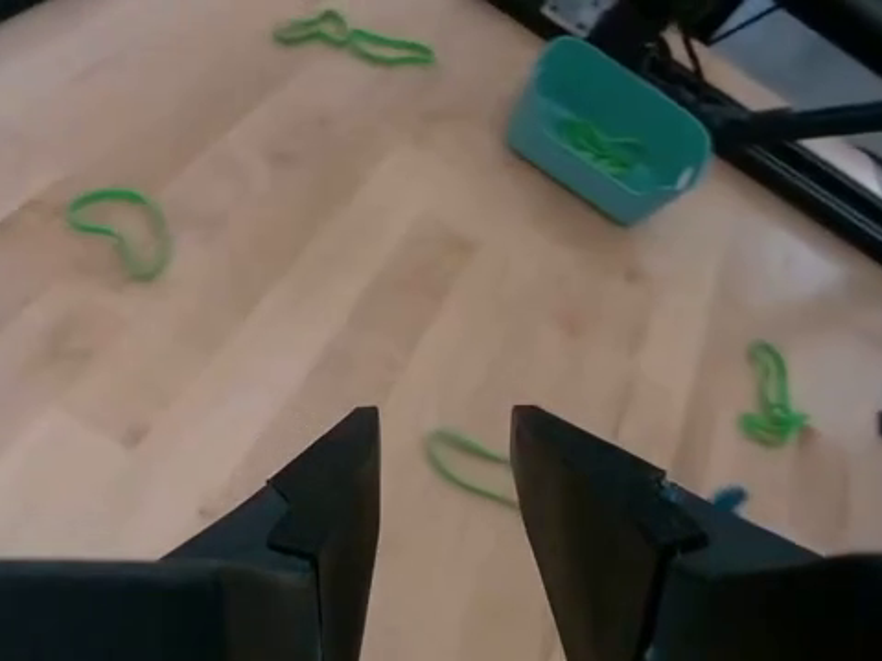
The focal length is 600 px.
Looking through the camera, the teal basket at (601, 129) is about 53 cm away.
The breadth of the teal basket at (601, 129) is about 16 cm.
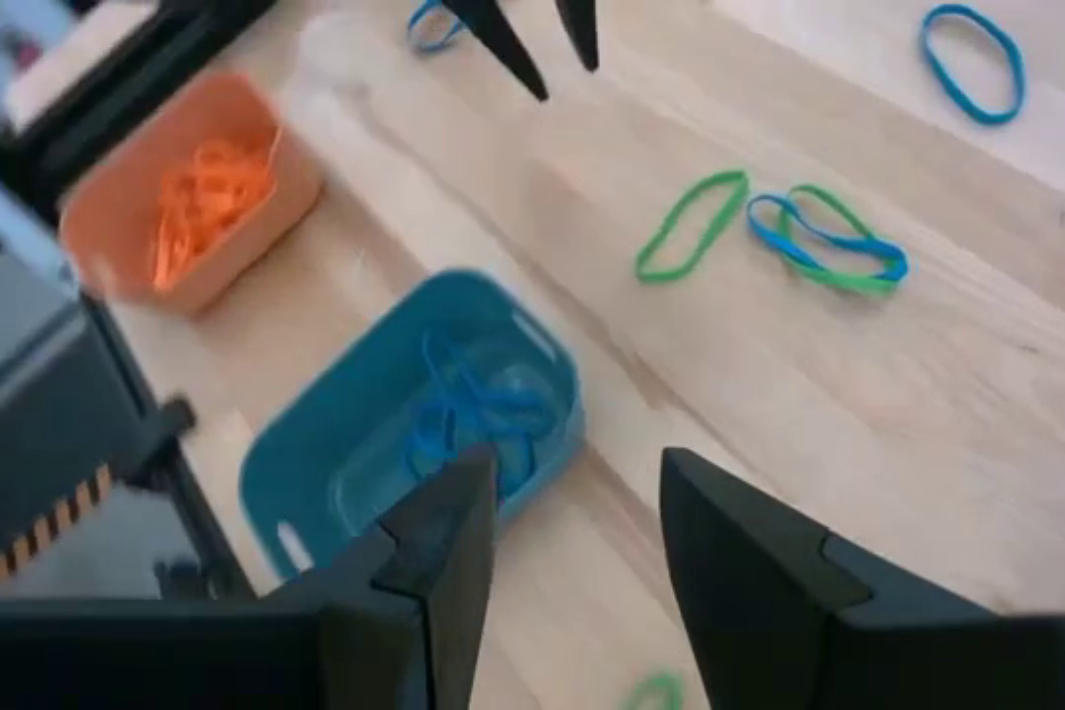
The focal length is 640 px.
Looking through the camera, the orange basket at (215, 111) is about 42 cm away.
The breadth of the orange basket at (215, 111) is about 16 cm.
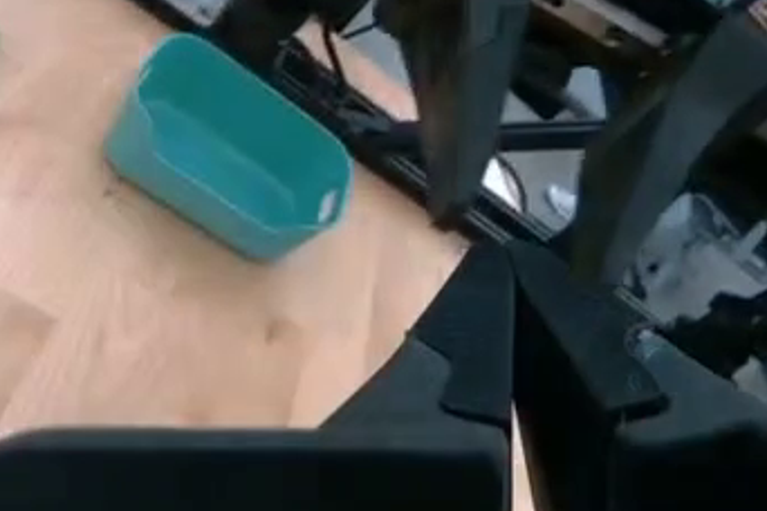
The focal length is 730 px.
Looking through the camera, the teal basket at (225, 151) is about 53 cm away.
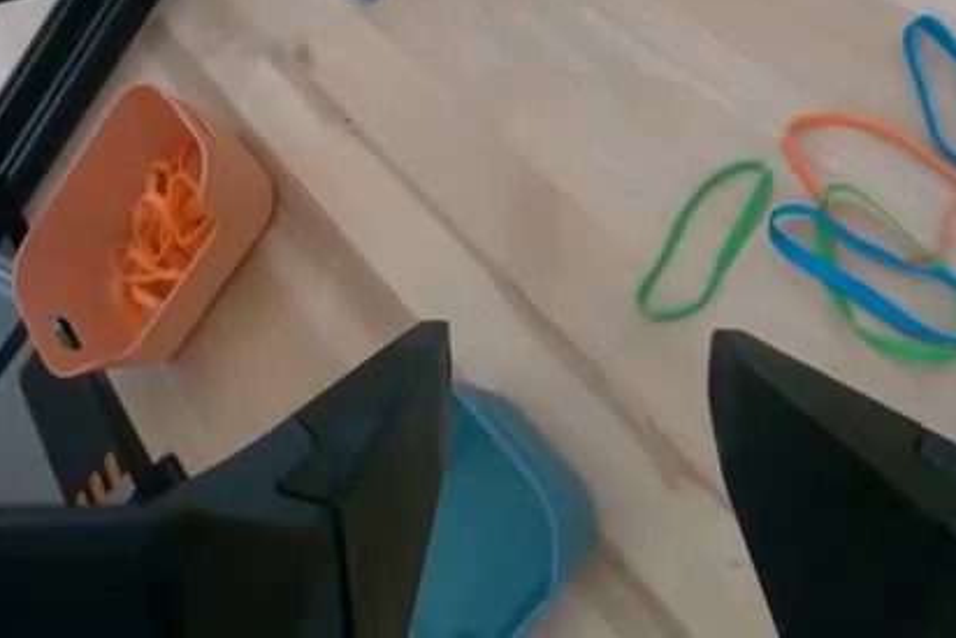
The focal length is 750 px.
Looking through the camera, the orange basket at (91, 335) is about 43 cm away.
